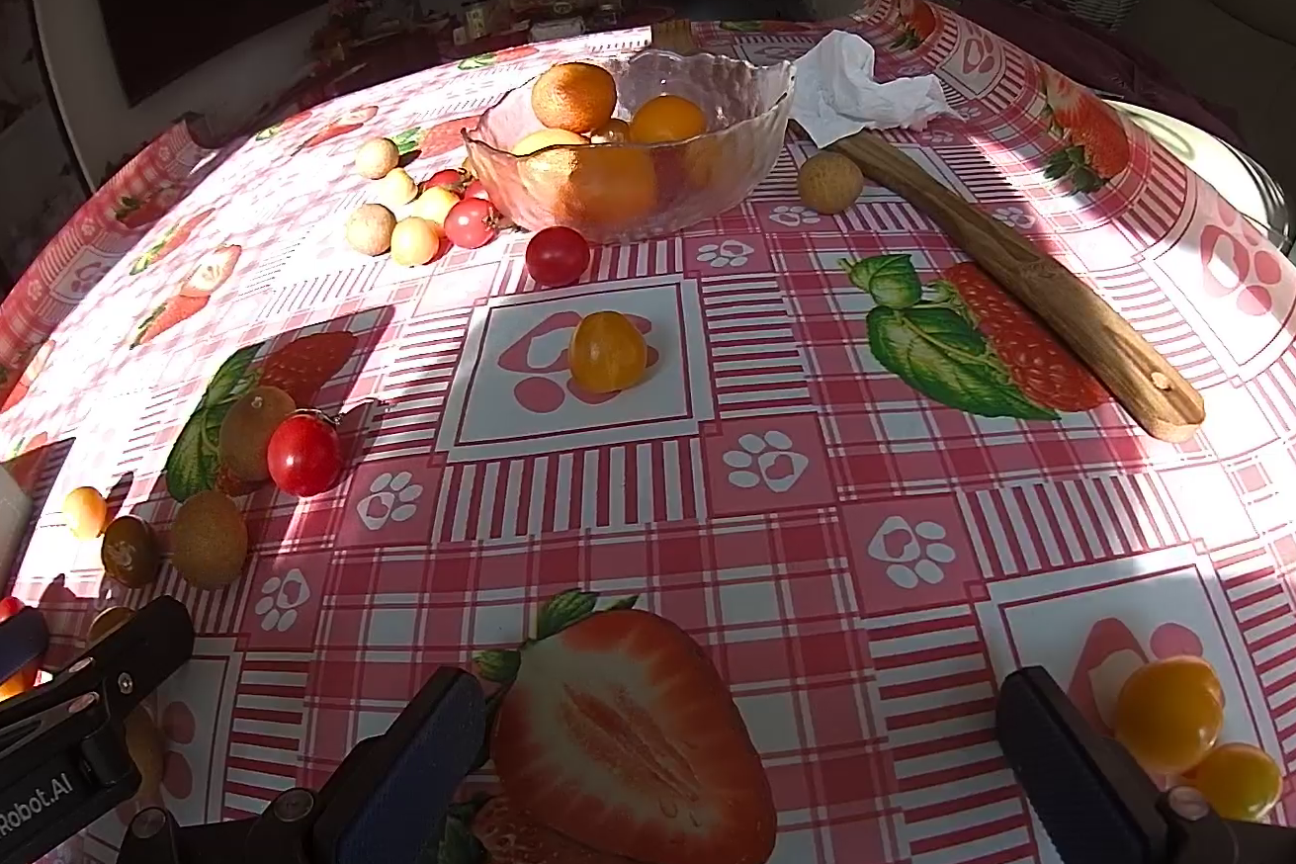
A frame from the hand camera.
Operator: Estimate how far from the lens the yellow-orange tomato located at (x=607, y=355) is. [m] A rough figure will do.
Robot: About 0.15 m.
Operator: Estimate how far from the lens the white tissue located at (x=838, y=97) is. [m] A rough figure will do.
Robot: About 0.24 m.
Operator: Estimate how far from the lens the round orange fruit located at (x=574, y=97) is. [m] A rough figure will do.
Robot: About 0.20 m.
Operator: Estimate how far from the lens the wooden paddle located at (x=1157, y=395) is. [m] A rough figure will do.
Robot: About 0.15 m.
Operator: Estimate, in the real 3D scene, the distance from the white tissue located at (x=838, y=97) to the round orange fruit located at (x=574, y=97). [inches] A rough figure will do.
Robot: Roughly 5 in.
